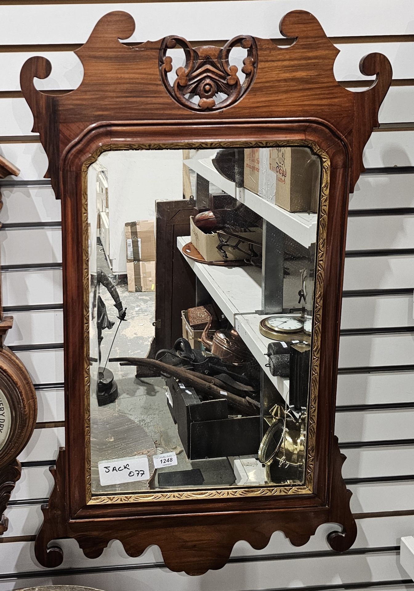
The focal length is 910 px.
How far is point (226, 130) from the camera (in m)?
1.393
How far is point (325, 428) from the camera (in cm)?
150.7
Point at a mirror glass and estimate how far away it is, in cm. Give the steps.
Location: (219, 325)
Endpoints: (190, 488), (212, 150)
Apparent size = sqrt((212 - 190)^2 + (488 - 150)^2) = 339 px
Physical size: about 54.0 cm
Depth = focal length * physical size / apparent size = 910 * 54.0 / 339 = 145.0 cm
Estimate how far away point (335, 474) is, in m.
1.529
